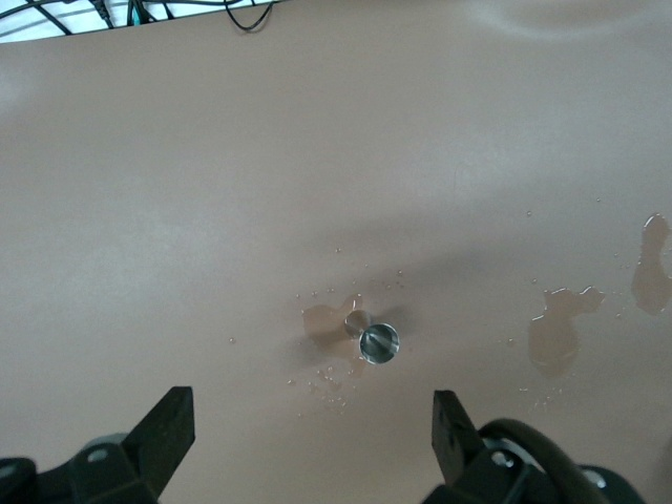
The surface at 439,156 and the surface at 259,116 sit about 0.263 m from each other.
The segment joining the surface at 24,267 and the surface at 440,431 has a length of 0.577 m.
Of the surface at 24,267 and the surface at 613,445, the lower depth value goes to the surface at 24,267.
